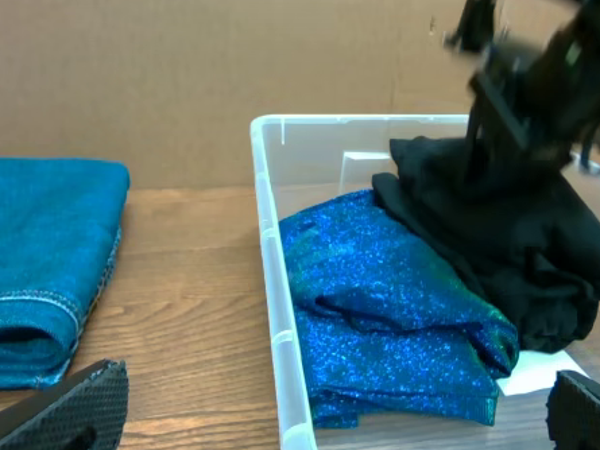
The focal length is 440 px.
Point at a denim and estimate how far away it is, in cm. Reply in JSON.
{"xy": [12, 231], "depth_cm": 37.0}
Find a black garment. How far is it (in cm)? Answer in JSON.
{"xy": [518, 235], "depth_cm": 31.0}
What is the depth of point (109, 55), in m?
0.502
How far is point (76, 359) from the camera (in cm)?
32.1
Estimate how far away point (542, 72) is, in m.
0.262
